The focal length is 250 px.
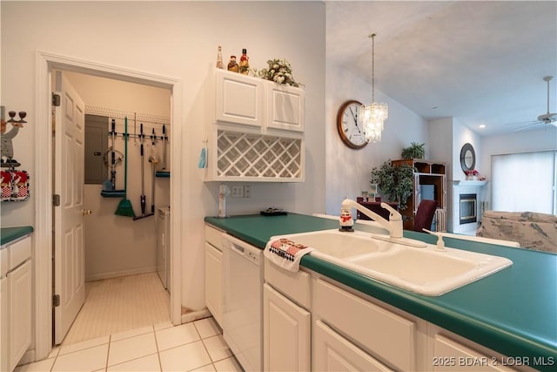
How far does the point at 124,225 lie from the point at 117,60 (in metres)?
2.15

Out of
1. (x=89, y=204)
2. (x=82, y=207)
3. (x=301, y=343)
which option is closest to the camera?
(x=301, y=343)

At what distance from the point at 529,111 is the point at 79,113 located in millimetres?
7503

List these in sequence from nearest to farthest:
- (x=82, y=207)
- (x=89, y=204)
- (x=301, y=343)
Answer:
(x=301, y=343)
(x=82, y=207)
(x=89, y=204)

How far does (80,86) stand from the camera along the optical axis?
3.12 meters

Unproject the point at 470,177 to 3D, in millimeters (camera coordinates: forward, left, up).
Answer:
(6285, -4731, 215)

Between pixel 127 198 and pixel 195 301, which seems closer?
pixel 195 301

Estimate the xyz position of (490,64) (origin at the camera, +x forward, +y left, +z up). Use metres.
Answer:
(3.96, -3.29, 1.89)

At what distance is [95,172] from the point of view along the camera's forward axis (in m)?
3.15

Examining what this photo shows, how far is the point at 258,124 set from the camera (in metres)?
2.07

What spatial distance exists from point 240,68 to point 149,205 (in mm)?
2321

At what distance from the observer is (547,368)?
17.4 inches

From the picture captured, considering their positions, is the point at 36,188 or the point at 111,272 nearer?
the point at 36,188

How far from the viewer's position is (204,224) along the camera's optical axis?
2227mm

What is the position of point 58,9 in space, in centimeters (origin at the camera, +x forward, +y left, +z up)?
(177, 153, 123)

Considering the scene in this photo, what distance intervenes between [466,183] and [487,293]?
6.80 metres

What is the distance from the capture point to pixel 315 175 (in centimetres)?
278

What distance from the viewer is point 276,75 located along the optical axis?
2137mm

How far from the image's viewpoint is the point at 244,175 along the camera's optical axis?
2117mm

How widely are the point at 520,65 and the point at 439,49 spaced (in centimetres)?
128

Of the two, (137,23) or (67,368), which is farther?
(137,23)

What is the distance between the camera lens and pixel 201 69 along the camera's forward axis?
2.24m

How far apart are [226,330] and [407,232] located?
131 cm
